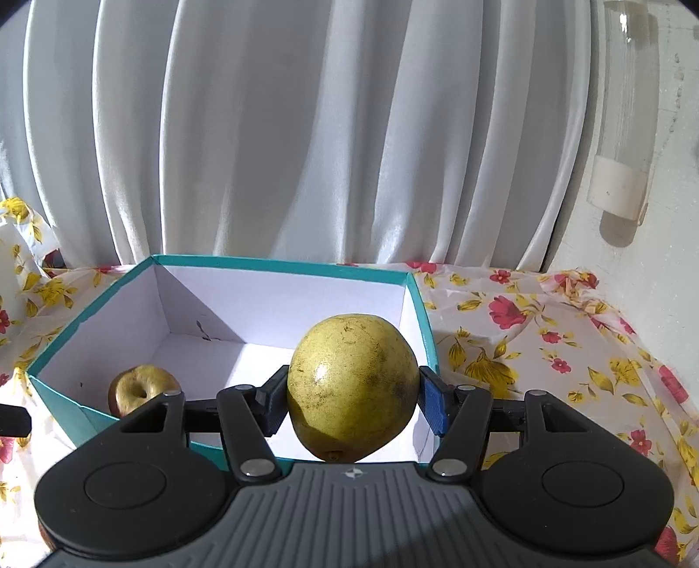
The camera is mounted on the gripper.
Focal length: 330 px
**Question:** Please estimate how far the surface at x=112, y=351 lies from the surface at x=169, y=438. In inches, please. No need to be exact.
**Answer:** 11

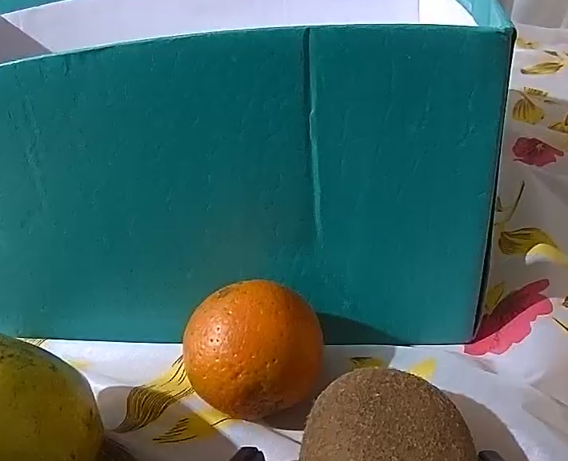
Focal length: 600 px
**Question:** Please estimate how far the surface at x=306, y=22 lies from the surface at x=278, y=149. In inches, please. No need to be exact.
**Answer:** 8

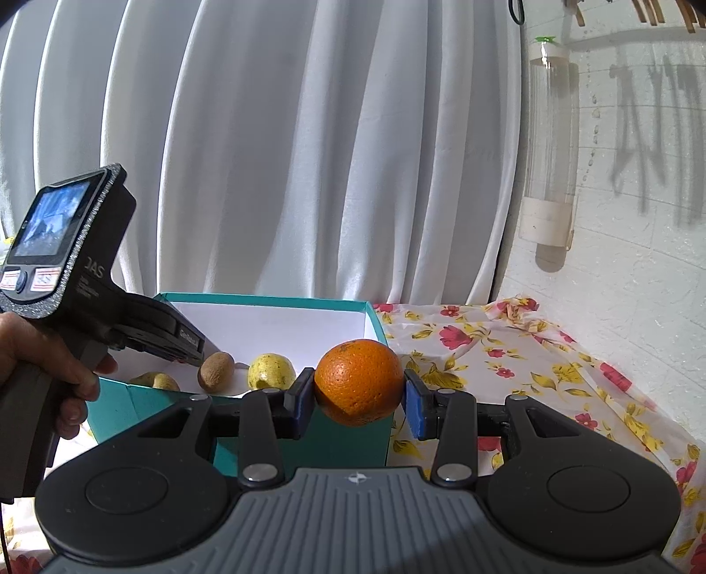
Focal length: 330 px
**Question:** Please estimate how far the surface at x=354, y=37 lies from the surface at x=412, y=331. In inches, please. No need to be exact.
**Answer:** 22

